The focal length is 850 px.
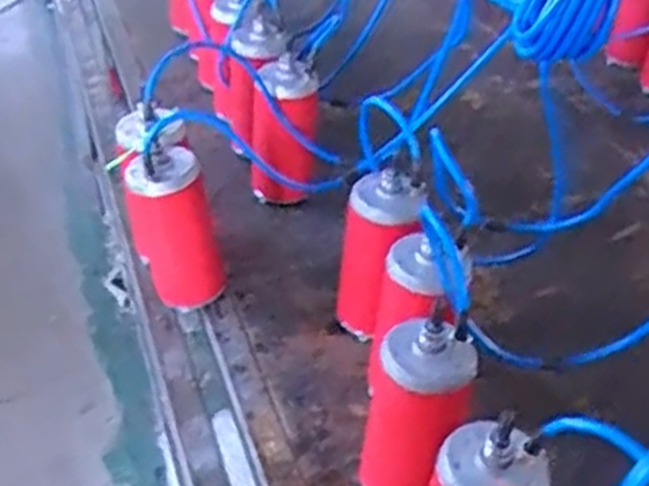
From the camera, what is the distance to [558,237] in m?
1.036

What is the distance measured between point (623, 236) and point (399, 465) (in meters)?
0.458

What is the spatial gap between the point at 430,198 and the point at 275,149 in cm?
26.6

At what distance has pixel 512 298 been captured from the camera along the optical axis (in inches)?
40.02

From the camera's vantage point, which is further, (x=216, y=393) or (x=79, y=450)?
(x=79, y=450)

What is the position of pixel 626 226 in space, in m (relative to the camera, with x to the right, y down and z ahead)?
(0.373, -0.020, 1.065)

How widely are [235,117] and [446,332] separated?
59.6 cm

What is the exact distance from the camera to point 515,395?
88.4 centimetres

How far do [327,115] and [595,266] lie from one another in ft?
1.348

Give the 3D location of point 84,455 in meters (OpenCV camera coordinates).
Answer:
(-0.481, 0.426, 1.700)

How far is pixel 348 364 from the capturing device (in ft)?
2.896

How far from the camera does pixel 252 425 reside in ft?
2.668

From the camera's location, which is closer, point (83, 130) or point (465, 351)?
point (465, 351)

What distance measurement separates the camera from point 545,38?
65.3cm

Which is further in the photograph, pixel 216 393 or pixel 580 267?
pixel 580 267

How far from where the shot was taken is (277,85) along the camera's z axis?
0.977m

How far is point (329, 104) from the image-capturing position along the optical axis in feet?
3.889

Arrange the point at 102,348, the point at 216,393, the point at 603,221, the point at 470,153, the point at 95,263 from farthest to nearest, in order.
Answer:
the point at 95,263 → the point at 102,348 → the point at 470,153 → the point at 603,221 → the point at 216,393

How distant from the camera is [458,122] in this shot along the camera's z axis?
1.204 m

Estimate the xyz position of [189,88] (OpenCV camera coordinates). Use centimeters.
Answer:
(-21.3, -24.3, 133.8)

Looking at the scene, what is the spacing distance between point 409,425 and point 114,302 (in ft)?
4.484

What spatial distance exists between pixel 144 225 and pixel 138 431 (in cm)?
89.5

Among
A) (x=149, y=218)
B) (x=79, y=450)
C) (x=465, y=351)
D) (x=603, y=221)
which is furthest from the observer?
(x=79, y=450)
